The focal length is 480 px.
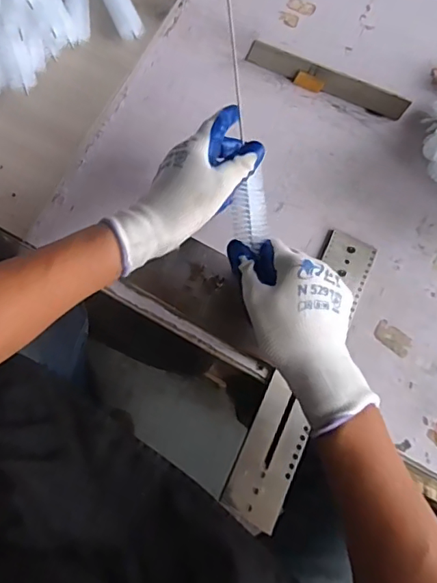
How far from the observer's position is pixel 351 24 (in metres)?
0.66

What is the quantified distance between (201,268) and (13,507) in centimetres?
29.8

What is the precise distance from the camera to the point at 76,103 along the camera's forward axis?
1.664 ft

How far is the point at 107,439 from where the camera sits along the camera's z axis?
0.61 m

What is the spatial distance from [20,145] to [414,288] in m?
0.46

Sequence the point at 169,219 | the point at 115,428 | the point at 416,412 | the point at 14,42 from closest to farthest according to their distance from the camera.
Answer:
the point at 169,219
the point at 14,42
the point at 416,412
the point at 115,428

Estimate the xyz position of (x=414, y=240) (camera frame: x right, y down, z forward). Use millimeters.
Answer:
(208, -68, 599)

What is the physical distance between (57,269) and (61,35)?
31.1 centimetres

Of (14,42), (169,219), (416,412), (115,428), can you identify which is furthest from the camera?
(115,428)

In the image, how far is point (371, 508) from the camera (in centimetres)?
39.4

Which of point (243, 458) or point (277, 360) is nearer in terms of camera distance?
point (277, 360)

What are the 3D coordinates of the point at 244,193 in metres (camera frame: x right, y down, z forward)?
(0.021, -0.099, 0.471)

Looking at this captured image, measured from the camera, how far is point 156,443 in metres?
1.14

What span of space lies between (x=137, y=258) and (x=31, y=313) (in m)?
0.10

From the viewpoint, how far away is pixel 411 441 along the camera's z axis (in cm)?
55.0

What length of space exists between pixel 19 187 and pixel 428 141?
448mm

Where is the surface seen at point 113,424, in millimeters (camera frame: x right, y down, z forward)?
(-136, 155, 620)

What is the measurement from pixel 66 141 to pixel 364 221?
35.1cm

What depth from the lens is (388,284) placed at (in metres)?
0.58

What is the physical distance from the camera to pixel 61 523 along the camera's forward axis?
553mm

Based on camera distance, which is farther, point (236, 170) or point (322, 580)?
point (322, 580)

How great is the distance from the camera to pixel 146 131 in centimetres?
56.1
